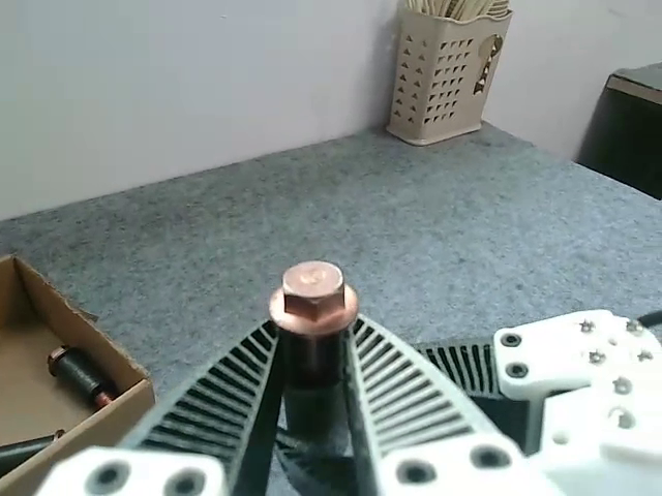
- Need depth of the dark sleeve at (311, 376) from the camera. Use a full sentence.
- The dark sleeve at (311, 376) lies at roughly 0.115 metres from the camera.
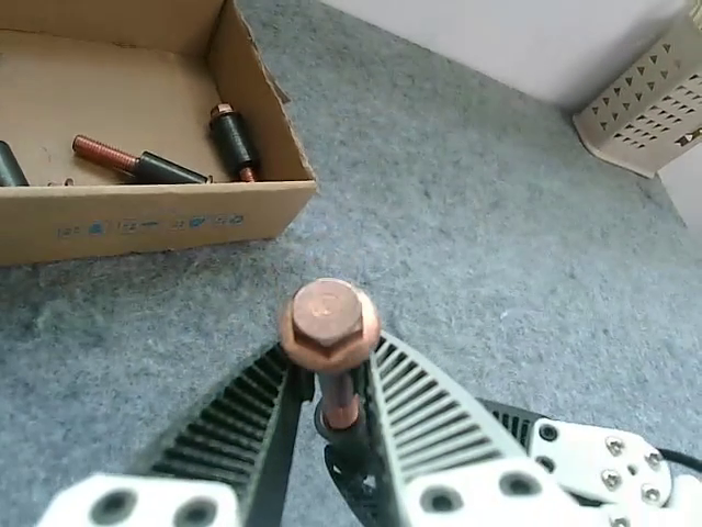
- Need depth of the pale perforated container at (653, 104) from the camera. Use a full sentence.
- The pale perforated container at (653, 104) lies at roughly 0.571 metres from the camera.
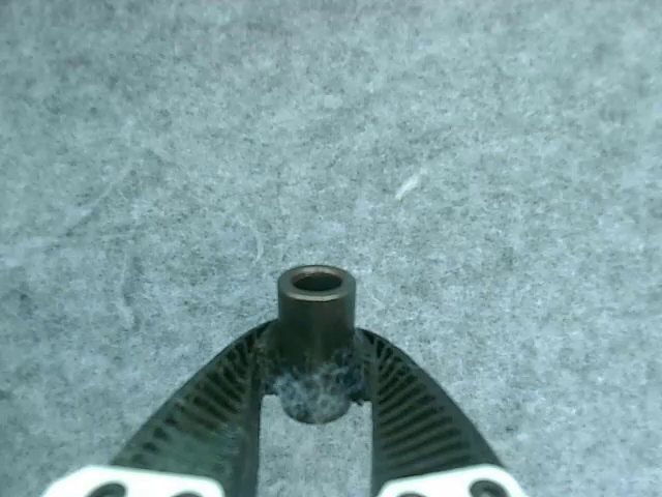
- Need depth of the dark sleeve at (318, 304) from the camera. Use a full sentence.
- The dark sleeve at (318, 304) lies at roughly 0.100 metres from the camera.
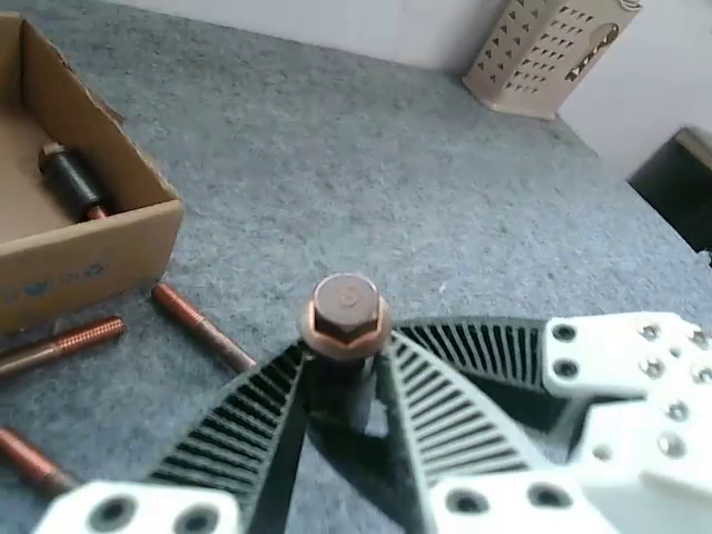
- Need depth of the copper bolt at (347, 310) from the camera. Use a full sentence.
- The copper bolt at (347, 310) lies at roughly 0.104 metres from the camera.
